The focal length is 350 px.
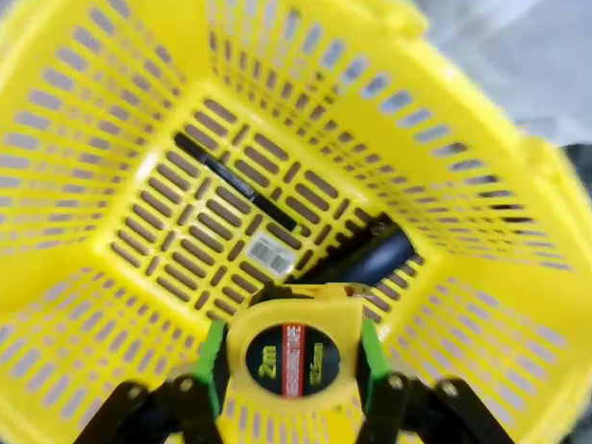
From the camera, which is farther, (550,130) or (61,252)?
(550,130)

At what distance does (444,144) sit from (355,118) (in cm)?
5.6

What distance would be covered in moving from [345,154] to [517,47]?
217mm

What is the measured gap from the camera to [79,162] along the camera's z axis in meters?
0.19

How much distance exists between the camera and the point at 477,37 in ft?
0.90

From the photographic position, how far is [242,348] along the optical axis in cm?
12.2

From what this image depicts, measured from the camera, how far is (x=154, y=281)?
29.0 centimetres

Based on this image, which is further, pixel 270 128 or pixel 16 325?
pixel 270 128

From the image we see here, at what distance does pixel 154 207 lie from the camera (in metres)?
0.28

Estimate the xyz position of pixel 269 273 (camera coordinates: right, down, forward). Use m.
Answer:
(-0.023, 0.045, 0.299)

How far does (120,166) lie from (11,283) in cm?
12.3

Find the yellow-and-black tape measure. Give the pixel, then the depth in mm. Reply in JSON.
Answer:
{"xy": [292, 347], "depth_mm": 121}

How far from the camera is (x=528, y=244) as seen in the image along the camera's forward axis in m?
0.18

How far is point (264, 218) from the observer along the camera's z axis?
0.968 ft

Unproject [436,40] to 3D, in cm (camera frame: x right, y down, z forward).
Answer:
(13.9, -18.1, 29.6)

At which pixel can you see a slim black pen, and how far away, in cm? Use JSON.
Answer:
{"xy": [234, 186], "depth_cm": 28.4}

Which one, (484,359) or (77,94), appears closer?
(77,94)

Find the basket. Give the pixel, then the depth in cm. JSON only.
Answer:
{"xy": [109, 133], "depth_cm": 20.6}

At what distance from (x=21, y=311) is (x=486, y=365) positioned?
1.043 ft

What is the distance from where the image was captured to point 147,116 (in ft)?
0.78
